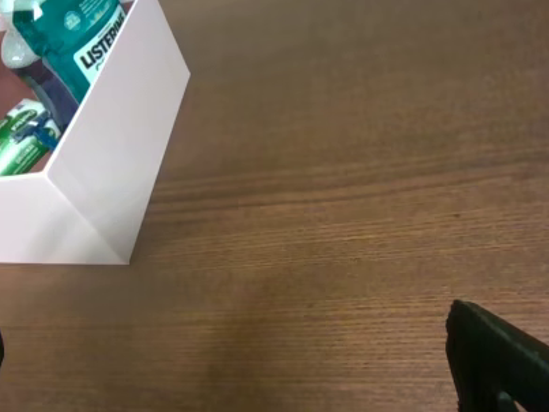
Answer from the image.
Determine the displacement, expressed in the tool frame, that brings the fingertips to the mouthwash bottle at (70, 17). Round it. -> Left 9 cm; up 4 cm; forward 21 cm.
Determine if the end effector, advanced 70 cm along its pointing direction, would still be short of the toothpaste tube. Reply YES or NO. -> NO.
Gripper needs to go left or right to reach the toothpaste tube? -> Left.
